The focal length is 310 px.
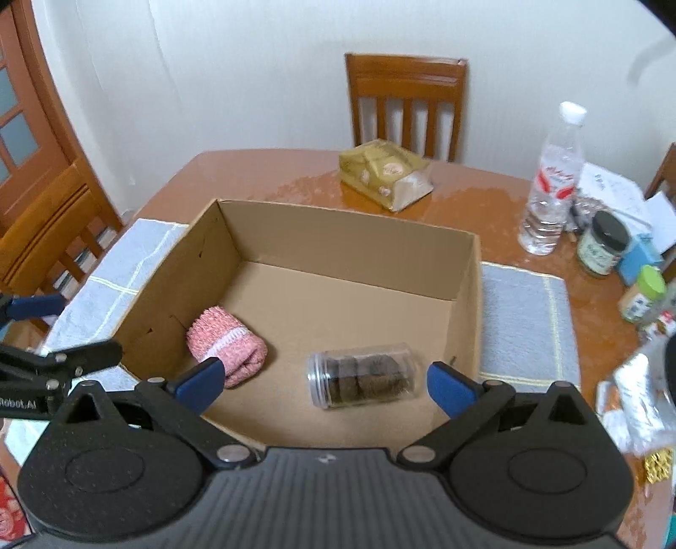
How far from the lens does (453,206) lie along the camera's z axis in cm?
46.1

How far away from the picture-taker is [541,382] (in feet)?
0.886

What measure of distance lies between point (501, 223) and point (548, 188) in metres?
0.128

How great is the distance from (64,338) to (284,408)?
38.5cm

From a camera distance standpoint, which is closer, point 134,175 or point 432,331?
point 432,331

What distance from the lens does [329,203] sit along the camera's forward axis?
490 millimetres

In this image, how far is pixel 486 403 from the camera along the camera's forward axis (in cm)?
7.5

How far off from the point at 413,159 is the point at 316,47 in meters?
0.742

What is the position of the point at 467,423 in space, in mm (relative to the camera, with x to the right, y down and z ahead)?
(34, 33, 66)

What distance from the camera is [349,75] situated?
0.828 metres

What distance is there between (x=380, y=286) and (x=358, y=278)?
0.027 metres

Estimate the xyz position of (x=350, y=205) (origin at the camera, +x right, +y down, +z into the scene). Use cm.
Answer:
(3.7, -13.3, 48.3)

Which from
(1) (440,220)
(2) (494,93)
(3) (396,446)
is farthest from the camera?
(2) (494,93)

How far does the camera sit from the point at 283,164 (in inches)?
23.09

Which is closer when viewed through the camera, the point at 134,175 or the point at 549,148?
the point at 549,148

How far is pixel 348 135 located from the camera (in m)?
1.072

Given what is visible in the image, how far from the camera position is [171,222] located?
1.655 feet

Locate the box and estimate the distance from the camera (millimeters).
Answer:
(347, 228), 314 millimeters
